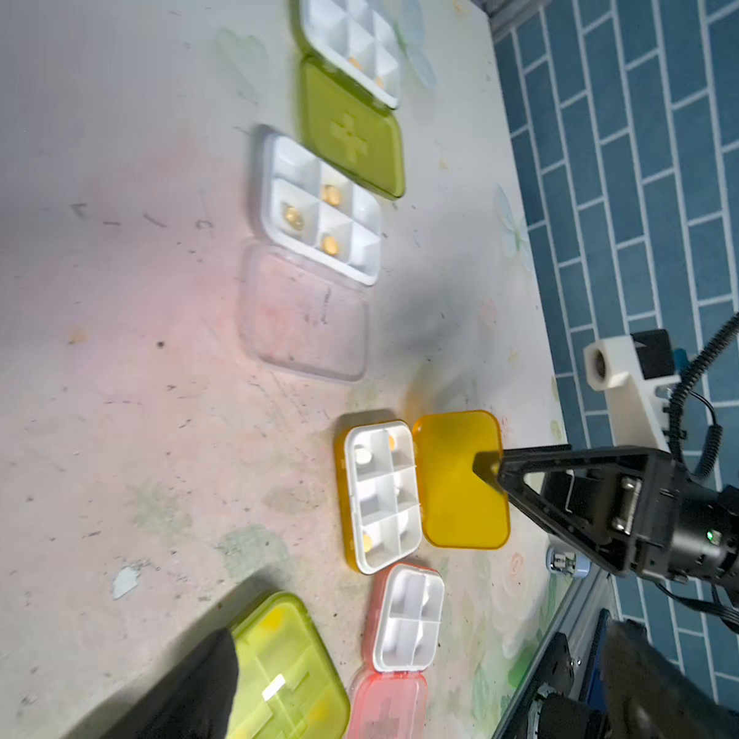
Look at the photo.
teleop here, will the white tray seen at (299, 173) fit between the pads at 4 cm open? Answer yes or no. no
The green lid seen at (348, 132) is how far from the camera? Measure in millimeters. 313 mm
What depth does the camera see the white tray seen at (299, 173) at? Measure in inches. 10.7 in
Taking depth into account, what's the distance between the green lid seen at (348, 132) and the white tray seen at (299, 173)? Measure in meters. 0.069 m
